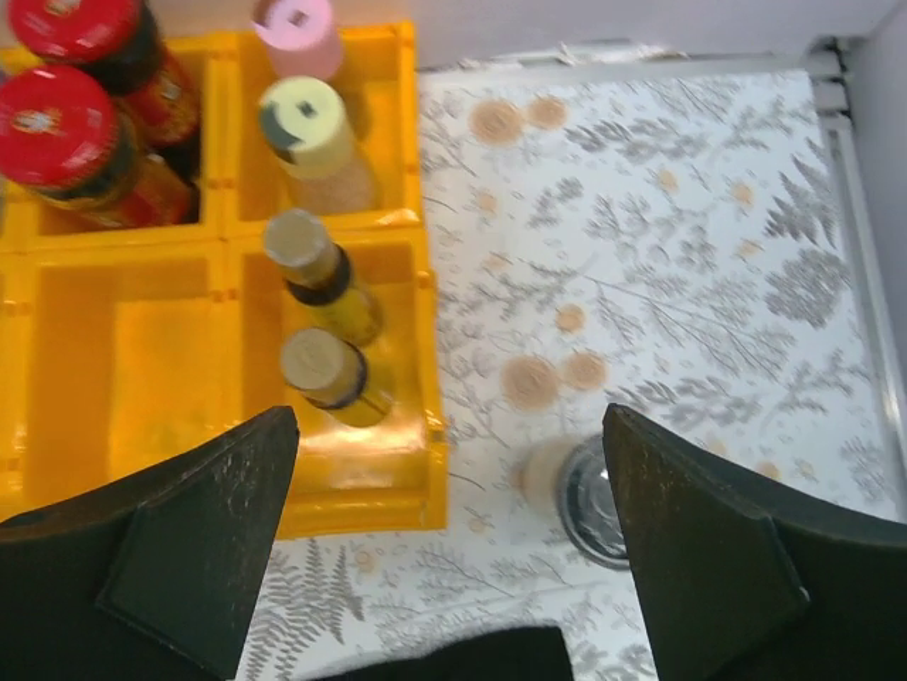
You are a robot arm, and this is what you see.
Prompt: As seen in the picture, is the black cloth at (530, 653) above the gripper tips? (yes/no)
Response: no

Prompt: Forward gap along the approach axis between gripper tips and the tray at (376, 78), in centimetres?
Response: 35 centimetres

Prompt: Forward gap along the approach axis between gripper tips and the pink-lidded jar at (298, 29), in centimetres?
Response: 26 centimetres

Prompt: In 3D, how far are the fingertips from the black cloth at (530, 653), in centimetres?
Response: 27 centimetres

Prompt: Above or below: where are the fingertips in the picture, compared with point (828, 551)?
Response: above

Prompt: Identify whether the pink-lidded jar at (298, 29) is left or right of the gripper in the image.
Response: left

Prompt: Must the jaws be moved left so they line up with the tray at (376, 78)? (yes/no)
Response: yes

